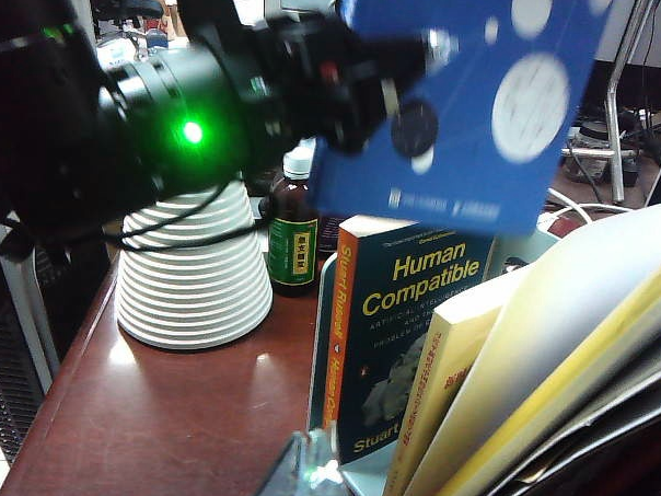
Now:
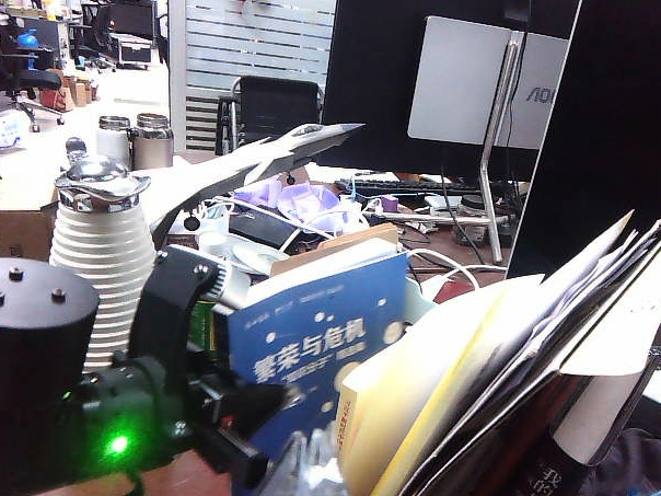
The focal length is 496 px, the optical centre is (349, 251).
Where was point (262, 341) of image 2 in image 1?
moved
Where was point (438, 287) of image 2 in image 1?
[547, 225]
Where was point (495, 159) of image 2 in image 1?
[626, 80]
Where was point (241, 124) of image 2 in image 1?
hidden
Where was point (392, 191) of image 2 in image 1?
hidden
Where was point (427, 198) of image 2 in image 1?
hidden
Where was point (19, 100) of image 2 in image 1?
[125, 29]
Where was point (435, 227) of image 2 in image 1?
hidden
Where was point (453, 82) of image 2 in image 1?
out of view
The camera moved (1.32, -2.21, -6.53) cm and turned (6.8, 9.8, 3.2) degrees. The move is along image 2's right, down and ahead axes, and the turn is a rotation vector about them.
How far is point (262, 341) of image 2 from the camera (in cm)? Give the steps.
Match in image 1: it moved, so can't triangulate
Depth by eye ≈ 33.9 cm
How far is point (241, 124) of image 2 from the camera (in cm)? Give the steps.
Match in image 1: hidden, so can't triangulate
Depth by eye ≈ 277.3 cm
